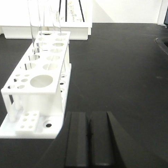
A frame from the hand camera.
> Along the viewing direction, how far away is pixel (x=42, y=35)? No need to be exact. Reply in plain English.
Roughly 38 cm from the viewpoint.
> Who's farther from the camera here, pixel (x=112, y=45) or pixel (x=30, y=130)? Reply in plain English.
Pixel (x=112, y=45) lies farther out.
> Could you work out the distance between pixel (x=73, y=140) and the rack near (x=37, y=84)? No need to be exact. Reply in plain English.
Just about 18 cm.
